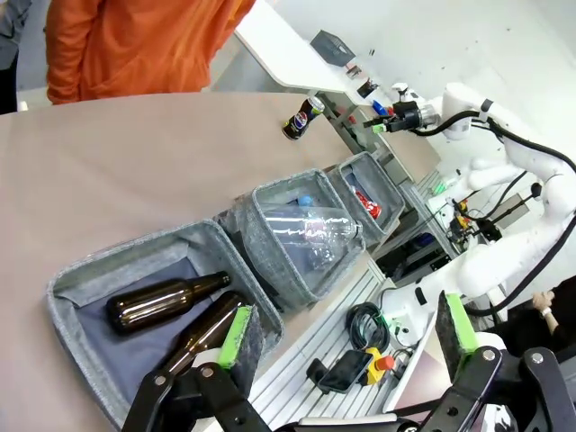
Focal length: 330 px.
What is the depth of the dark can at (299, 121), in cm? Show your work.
Physical size ≈ 14.3 cm
Edge pixels: (286, 136), (319, 100)
Apparent size = √((319 − 286)² + (136 − 100)²) = 49 px
Depth = focal length × physical size / apparent size = 330 × 14.3 / 49 = 96.3 cm
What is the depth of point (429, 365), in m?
0.91
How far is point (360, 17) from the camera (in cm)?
278.6
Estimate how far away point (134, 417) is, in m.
0.08
